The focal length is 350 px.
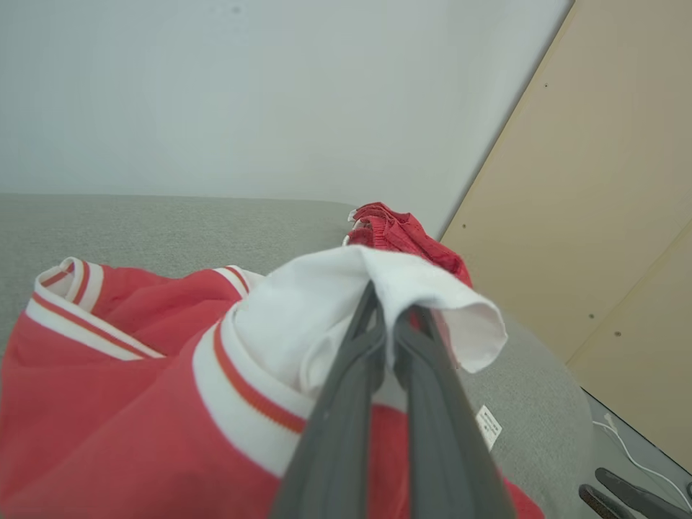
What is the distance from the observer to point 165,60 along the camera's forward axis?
43.4 centimetres

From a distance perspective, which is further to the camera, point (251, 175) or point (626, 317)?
point (626, 317)

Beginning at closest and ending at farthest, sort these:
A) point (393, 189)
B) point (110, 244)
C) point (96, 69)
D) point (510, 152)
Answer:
1. point (110, 244)
2. point (96, 69)
3. point (393, 189)
4. point (510, 152)

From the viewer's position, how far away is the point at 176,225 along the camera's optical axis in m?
0.325

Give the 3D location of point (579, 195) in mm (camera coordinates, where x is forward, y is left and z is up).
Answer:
(926, -672, 187)

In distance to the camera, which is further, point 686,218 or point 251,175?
point 686,218

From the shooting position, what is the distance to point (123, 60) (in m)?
0.410

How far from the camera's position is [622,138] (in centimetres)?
84.2

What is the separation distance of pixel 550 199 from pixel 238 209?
3.086ft

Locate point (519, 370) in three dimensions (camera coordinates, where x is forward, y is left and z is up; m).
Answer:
(0.372, -0.200, -0.128)

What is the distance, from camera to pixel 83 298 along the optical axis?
0.204 meters

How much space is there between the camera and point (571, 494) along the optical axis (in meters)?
0.266

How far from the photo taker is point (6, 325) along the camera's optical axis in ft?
0.622

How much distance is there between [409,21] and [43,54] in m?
0.536

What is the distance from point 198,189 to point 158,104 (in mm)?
128

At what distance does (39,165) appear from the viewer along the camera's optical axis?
413mm

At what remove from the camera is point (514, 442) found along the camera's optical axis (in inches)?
10.90

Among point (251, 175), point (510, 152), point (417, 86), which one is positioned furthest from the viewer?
point (510, 152)

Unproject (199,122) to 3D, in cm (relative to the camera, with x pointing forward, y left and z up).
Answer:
(49.9, 19.7, 18.5)

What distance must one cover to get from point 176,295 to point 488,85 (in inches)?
37.37

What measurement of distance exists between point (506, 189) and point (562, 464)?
0.928 m

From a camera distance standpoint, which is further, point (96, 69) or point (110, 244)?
point (96, 69)

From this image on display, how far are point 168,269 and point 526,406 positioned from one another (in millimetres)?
348
